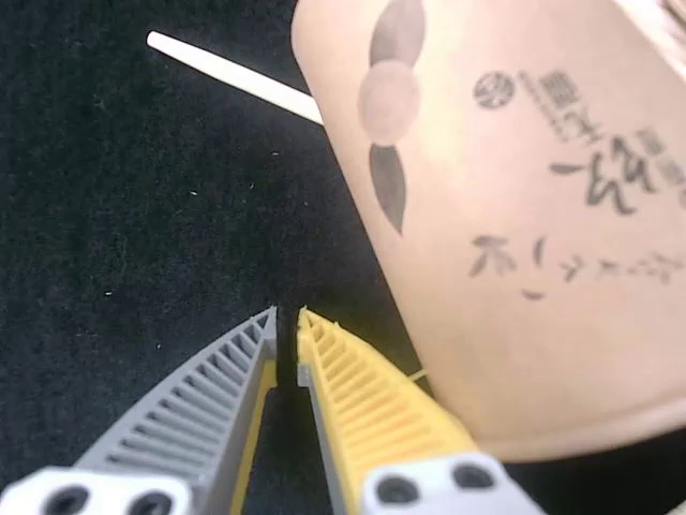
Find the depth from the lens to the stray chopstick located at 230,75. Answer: Its depth is about 13.7 centimeters.
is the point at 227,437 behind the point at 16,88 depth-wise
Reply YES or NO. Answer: NO
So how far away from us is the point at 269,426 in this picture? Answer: Maybe 13.3 centimeters.
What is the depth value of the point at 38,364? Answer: 13.4 centimeters from the camera.
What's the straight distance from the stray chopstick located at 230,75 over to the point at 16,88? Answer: Close to 6.1 centimeters.
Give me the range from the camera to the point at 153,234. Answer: 13.6 centimeters, roughly.
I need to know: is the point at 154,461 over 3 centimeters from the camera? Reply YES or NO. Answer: YES
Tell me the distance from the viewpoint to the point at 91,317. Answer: Roughly 13.4 centimeters from the viewpoint.
